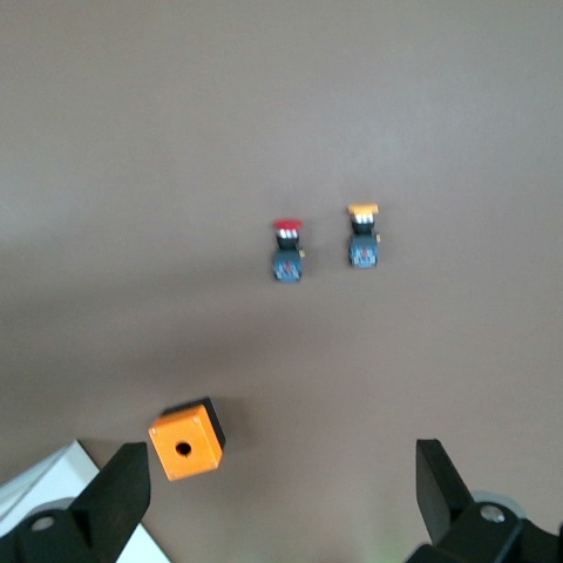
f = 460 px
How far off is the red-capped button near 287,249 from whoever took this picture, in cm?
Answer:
59.9 centimeters.
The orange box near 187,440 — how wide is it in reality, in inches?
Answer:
3.5 inches.
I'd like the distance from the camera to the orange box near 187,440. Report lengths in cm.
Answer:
60.0 centimeters.
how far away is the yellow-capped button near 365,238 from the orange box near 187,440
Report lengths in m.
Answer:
0.355 meters.
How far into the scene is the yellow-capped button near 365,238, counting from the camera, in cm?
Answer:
58.2 centimeters.
